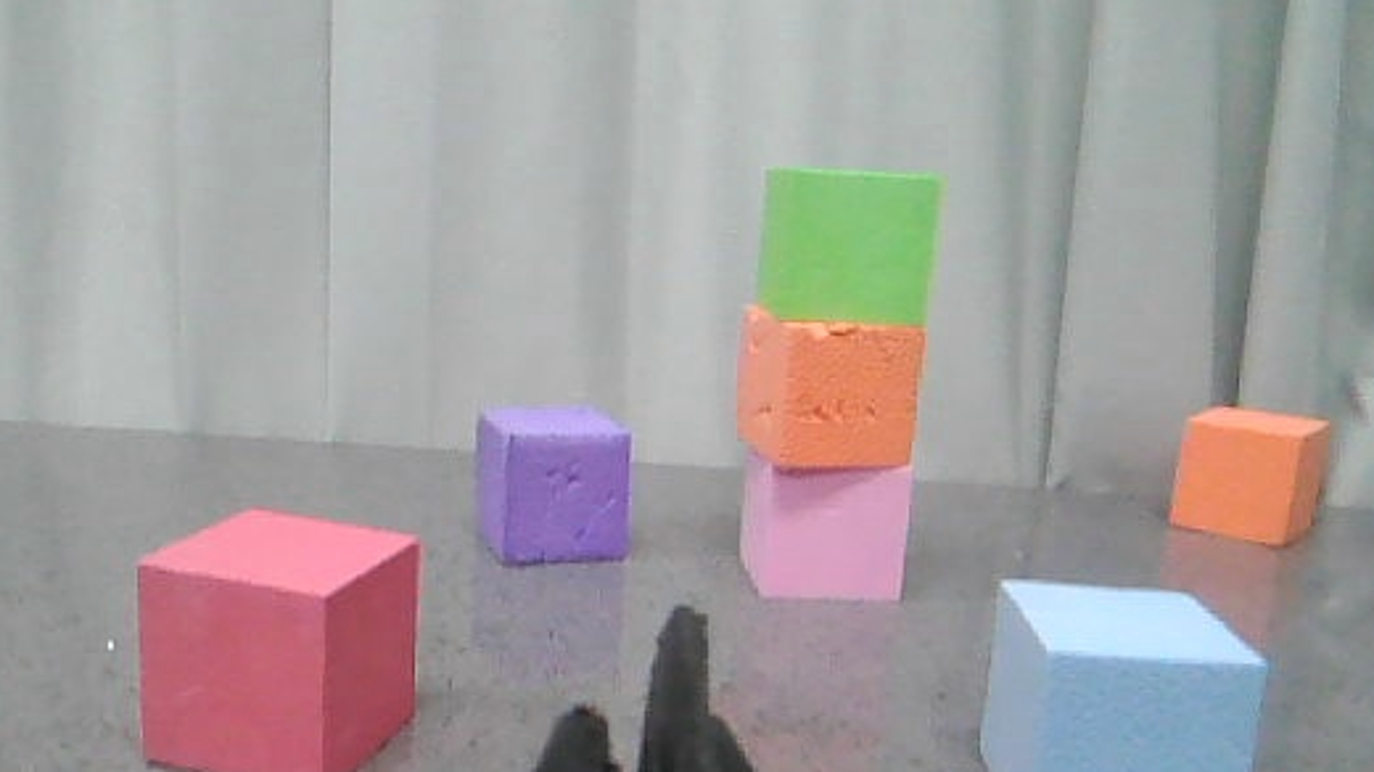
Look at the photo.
Sliding the pink cube near x=278, y=619 straight sideways in the image until it meets the orange cube near x=1253, y=463, which direction would it travel: right or left?

Right.

Suppose the green cube near x=849, y=236 and the orange cube near x=1253, y=463 swapped spots. In the image, which side of the green cube near x=849, y=236 would the orange cube near x=1253, y=463 then be on: right or left?

Left.

Which side edge of the frame is the pink cube near x=278, y=619 closest to: left or right?

Left.

Scanning this photo from top to bottom, which do you reach first, the green cube near x=849, y=236 or the orange cube near x=1253, y=463?

The green cube.

